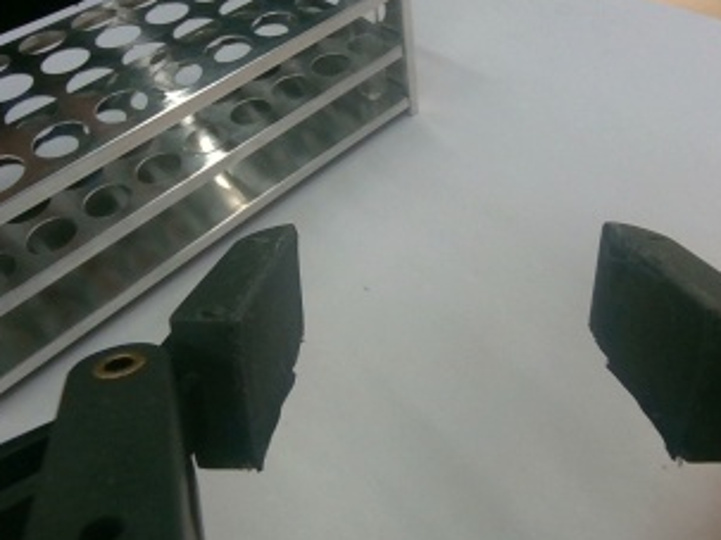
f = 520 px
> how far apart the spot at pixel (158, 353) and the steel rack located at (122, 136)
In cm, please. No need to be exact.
14 centimetres
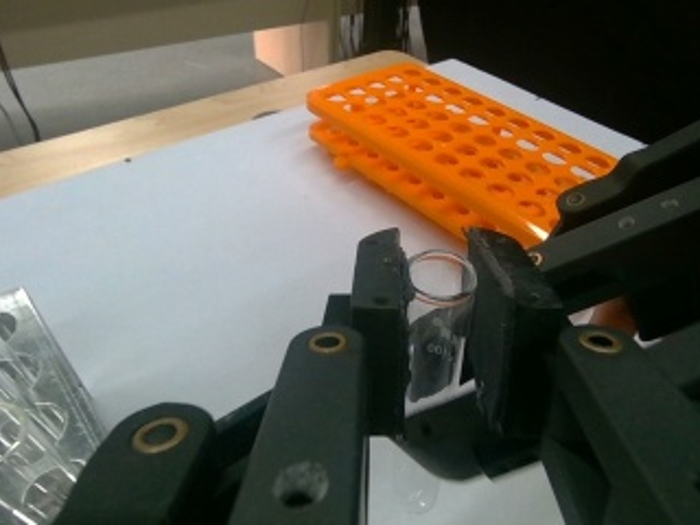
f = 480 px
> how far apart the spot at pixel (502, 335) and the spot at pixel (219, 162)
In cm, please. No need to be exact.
34 centimetres
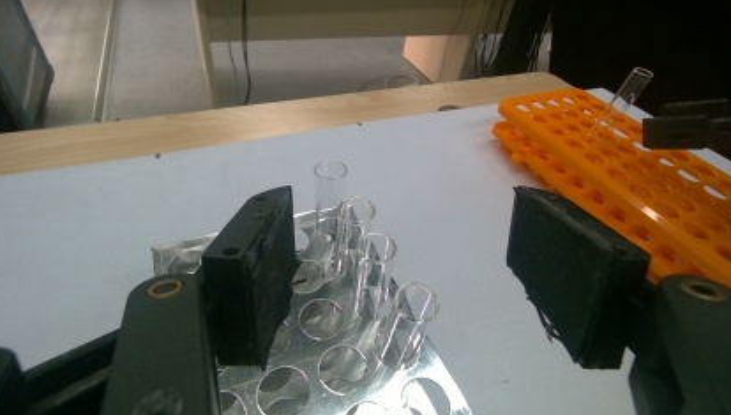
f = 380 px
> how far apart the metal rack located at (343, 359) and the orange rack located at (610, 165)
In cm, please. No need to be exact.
29 centimetres
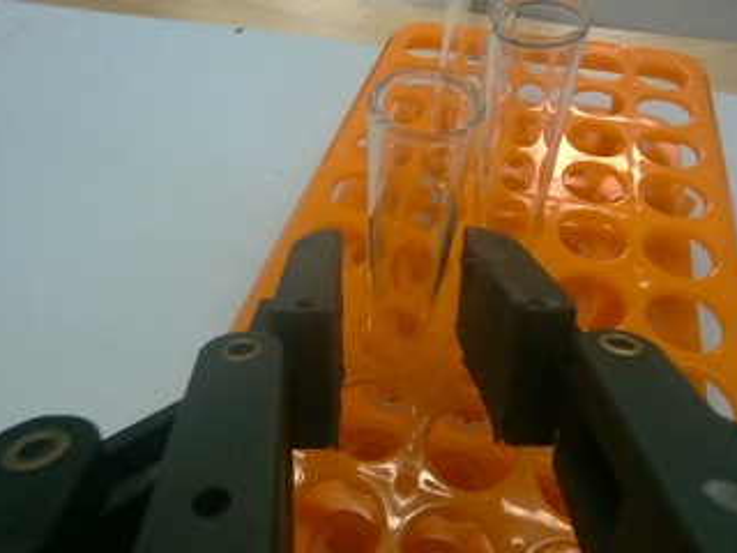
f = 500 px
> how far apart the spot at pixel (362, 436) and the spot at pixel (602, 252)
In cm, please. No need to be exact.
8 centimetres
